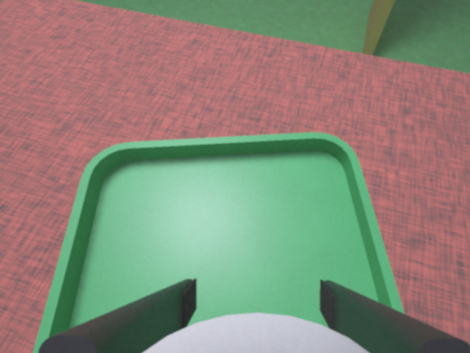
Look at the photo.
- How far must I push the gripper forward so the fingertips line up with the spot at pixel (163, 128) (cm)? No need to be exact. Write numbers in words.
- Eleven centimetres.
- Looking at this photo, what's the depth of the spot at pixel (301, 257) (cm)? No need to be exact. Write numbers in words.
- Nineteen centimetres.
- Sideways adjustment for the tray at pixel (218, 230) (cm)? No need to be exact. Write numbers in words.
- Three centimetres left.
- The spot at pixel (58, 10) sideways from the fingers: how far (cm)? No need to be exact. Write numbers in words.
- Twenty-six centimetres left.
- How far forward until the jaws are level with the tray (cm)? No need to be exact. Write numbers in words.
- Seven centimetres.
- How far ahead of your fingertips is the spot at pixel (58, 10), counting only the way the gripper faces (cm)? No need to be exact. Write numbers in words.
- Twenty centimetres.
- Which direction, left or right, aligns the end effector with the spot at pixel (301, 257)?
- Right.
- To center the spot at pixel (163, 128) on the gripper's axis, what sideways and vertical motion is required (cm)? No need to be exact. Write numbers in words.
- Nine centimetres left, eleven centimetres up.
